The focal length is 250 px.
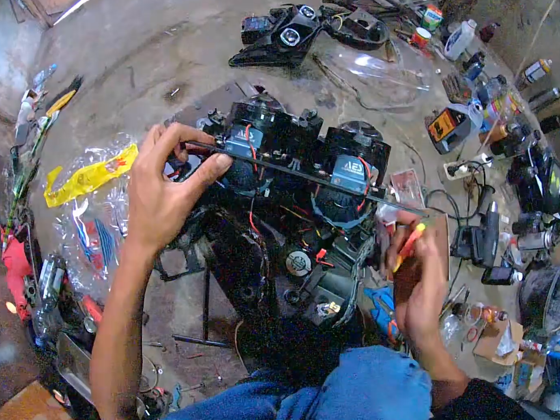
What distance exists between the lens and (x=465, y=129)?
53.0 cm

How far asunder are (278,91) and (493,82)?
90.7 centimetres

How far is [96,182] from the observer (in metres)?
0.652

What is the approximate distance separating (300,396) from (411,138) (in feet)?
2.511

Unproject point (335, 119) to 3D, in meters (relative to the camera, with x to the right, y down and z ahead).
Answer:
(0.171, -0.282, 0.730)

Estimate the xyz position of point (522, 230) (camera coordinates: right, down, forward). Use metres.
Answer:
(0.977, 0.097, 0.641)

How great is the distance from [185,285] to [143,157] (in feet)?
1.671

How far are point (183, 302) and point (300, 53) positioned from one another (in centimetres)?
87.6

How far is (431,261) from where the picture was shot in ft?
0.764

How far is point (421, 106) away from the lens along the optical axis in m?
0.722

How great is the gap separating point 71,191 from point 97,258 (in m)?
0.270

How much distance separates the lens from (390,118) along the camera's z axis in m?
0.712

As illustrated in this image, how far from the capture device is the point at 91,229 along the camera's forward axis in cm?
61.5

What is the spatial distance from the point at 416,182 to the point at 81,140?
3.931ft

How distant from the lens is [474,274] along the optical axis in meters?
0.635

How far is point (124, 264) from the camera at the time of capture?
0.227 meters

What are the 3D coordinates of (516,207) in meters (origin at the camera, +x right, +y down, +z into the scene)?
(0.963, 0.000, 0.671)

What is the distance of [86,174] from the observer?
2.146ft
